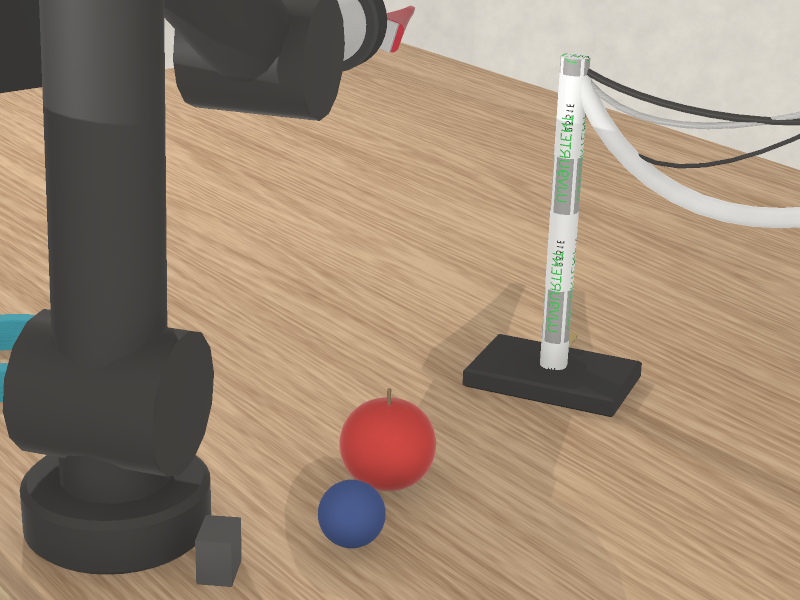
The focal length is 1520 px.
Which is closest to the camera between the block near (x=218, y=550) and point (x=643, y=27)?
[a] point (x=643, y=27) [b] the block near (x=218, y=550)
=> b
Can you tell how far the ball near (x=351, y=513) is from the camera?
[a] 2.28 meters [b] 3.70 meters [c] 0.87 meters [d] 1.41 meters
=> c
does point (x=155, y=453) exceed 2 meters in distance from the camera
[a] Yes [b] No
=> b
